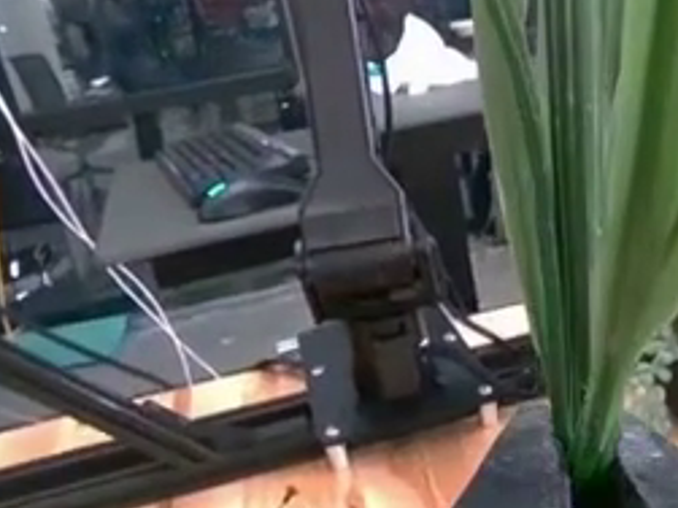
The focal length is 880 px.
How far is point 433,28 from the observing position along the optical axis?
1264 millimetres

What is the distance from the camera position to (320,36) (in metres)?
0.577

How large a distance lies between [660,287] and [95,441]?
2.138 ft

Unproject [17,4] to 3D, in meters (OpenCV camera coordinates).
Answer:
(-1.103, -0.878, 3.398)

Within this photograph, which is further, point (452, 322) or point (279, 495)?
point (452, 322)

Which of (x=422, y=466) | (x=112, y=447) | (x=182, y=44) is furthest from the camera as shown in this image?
(x=182, y=44)

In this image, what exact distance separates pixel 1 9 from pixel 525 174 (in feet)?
11.828

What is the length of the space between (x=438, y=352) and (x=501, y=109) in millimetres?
558

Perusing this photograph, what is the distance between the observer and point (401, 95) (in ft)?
3.907

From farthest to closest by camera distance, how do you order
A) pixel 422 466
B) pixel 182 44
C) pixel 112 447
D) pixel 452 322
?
pixel 182 44 > pixel 452 322 > pixel 112 447 > pixel 422 466

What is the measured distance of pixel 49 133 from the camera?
3499 millimetres

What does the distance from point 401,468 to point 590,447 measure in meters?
0.492

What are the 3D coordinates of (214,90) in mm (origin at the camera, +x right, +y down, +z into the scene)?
(-455, -629, 3575)

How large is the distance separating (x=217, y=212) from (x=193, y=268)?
7.4 centimetres

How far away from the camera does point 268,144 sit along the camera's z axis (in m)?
1.290

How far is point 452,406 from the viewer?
1.941 feet

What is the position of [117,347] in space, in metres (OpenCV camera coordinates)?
(-0.746, 0.330, 3.238)

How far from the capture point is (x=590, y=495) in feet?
0.282

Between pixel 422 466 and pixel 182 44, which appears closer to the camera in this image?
pixel 422 466

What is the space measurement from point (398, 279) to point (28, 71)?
10.388ft

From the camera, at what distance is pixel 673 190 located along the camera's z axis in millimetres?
88

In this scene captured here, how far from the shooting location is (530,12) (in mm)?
91
